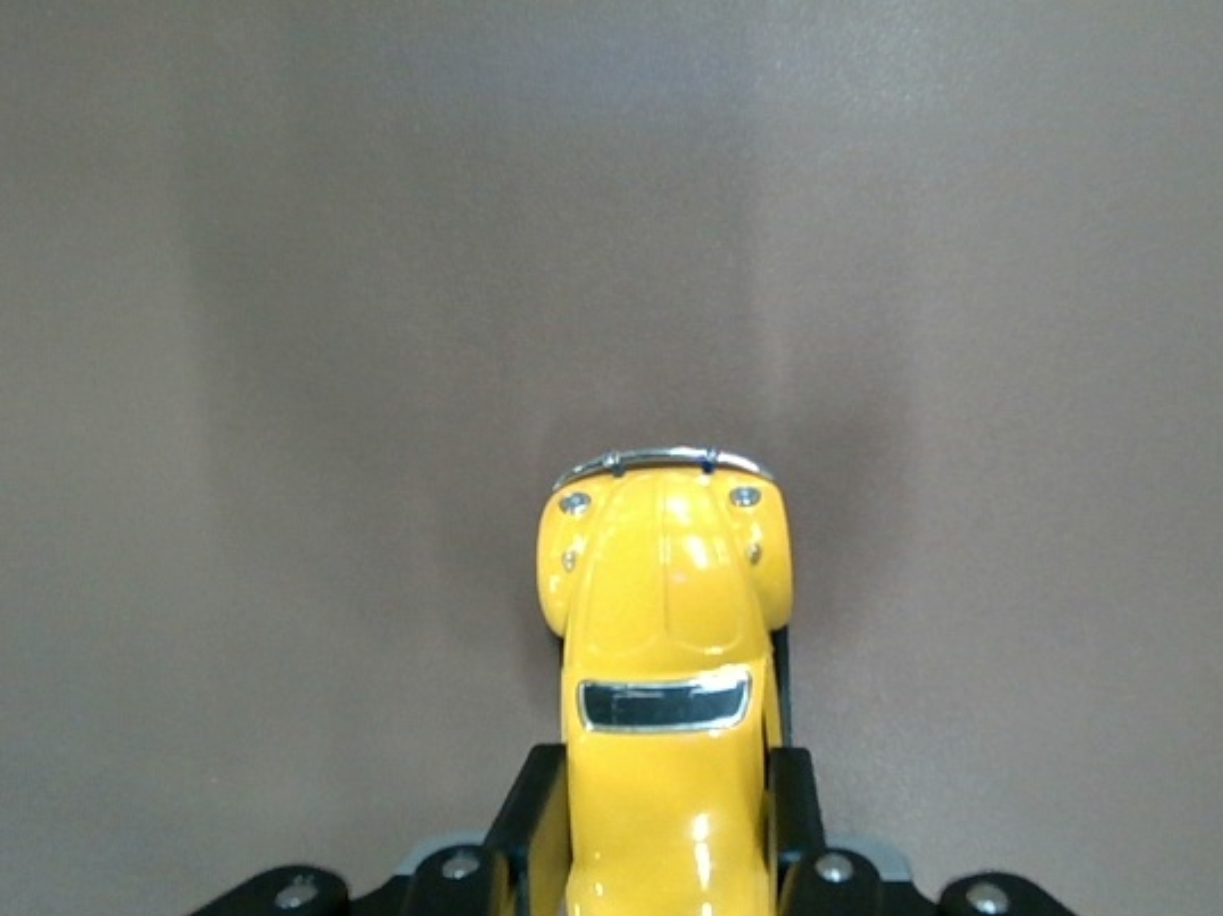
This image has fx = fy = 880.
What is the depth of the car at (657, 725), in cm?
15.6
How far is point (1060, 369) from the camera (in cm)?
17.3
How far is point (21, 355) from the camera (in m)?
0.168
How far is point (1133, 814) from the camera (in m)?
0.184
